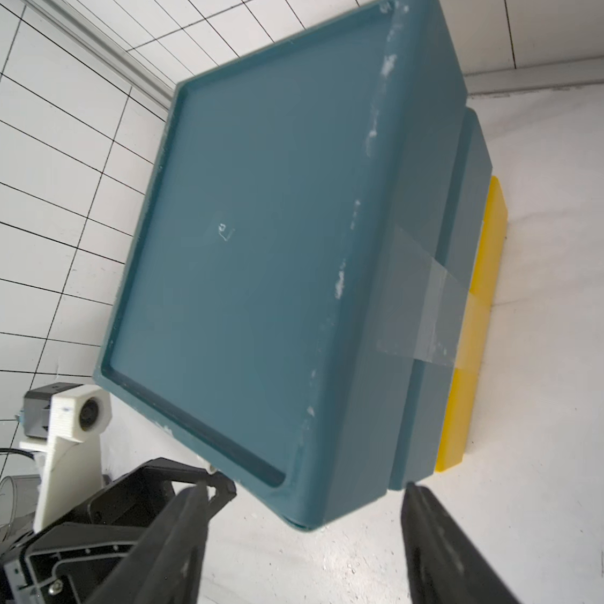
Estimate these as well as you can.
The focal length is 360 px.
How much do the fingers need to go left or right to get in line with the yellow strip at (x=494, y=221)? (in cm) 15.0 centimeters right.
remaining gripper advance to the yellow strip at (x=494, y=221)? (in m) About 0.222 meters.
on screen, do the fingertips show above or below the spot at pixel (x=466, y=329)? Below.
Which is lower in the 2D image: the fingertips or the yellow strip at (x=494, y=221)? The fingertips.
